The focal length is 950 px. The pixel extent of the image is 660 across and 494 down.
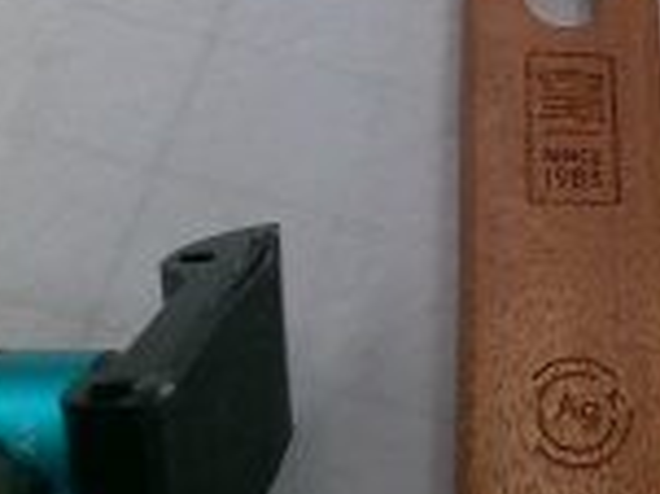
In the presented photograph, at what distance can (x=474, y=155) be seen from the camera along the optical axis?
4.45 inches

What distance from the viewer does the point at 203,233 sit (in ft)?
0.39

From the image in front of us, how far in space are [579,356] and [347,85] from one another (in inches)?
1.84

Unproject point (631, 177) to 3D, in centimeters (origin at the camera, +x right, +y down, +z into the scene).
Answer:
(3.6, -0.8, 10.9)

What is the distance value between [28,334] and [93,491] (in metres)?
0.05

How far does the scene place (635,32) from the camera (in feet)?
0.38

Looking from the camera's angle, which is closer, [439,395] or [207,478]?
[207,478]

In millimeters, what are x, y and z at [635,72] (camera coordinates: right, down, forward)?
(38, -22, 114)

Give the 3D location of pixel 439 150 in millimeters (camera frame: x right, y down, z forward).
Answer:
(14, -12, 120)

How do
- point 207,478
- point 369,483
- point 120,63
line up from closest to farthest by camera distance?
point 207,478 → point 369,483 → point 120,63

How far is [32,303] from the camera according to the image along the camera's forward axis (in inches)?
4.59

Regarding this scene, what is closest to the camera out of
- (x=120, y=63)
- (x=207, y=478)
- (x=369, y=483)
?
(x=207, y=478)

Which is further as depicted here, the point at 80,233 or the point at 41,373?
the point at 80,233

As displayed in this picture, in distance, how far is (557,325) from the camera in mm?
104

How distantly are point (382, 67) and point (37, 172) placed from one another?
4.5 cm

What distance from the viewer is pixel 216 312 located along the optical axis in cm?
7.8

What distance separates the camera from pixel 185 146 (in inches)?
4.82

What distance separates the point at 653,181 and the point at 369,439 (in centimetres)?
4.5

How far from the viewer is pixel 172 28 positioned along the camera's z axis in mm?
129

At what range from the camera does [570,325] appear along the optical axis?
104mm

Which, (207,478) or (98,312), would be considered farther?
(98,312)
